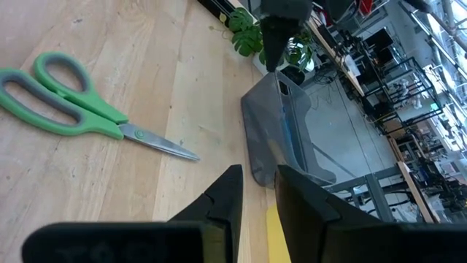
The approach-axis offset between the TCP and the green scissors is 114 millimetres.
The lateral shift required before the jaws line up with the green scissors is 138 millimetres to the left.
